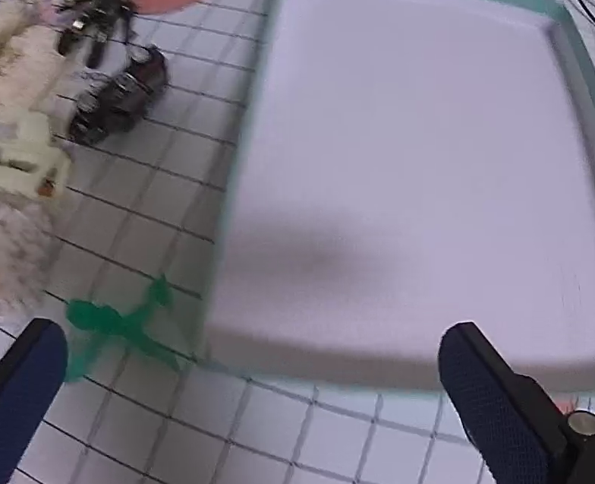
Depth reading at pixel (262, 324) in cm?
21.6 cm
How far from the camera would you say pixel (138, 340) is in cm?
20.8 cm
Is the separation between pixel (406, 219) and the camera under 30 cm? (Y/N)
Y
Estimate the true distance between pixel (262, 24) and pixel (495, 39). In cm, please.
17.6 cm
